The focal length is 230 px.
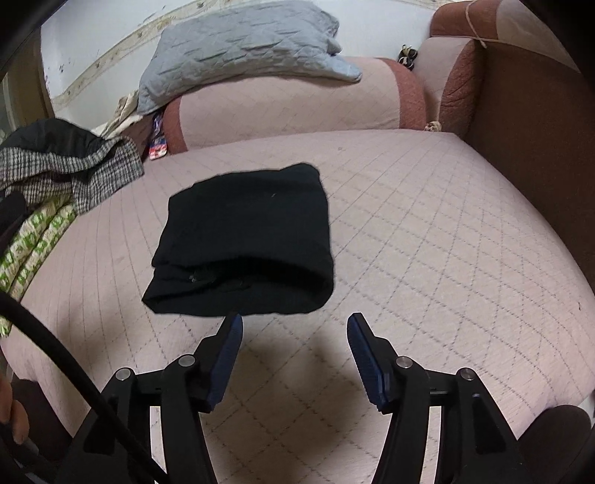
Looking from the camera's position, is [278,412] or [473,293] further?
[473,293]

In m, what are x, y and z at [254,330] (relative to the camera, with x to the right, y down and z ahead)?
(-0.033, 0.063, 0.184)

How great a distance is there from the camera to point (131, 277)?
243 millimetres

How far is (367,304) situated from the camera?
7.40 inches

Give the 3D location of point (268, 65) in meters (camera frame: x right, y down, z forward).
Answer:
(-0.067, -0.497, 0.439)

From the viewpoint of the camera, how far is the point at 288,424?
5.01 inches

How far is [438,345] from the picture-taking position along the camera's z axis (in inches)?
5.79

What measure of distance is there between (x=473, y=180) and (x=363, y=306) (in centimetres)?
35.3

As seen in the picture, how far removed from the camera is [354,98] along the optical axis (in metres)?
0.48

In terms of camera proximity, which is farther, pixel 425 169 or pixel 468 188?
pixel 425 169

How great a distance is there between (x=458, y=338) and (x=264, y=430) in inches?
6.66

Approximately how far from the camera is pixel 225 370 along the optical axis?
0.267ft

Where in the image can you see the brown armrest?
(532, 130)

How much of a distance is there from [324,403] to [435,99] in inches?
29.83

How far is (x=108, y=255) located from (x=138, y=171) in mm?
355

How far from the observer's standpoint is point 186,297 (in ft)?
0.66

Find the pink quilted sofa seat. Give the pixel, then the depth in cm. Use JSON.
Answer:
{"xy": [428, 238], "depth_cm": 22.9}

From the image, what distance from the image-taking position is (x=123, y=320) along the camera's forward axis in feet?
0.64

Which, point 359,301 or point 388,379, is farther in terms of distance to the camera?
point 359,301
